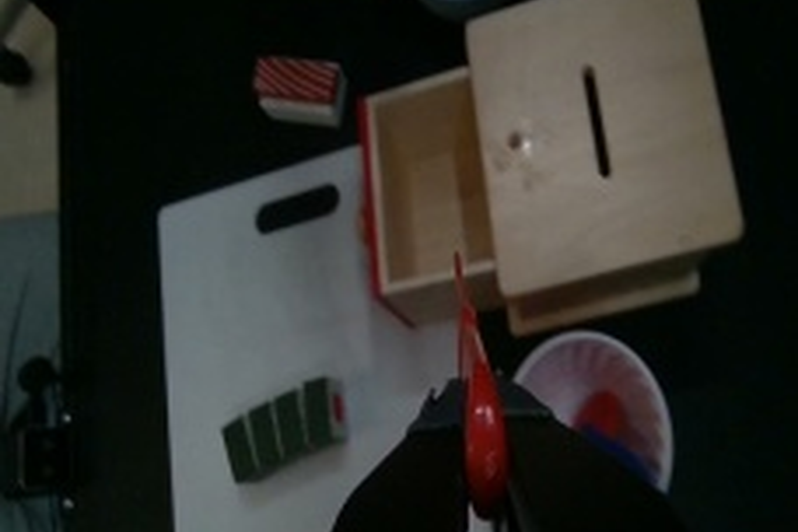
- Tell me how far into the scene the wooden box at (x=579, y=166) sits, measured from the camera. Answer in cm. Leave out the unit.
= 36.3
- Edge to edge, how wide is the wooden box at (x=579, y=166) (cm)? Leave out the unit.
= 23.8
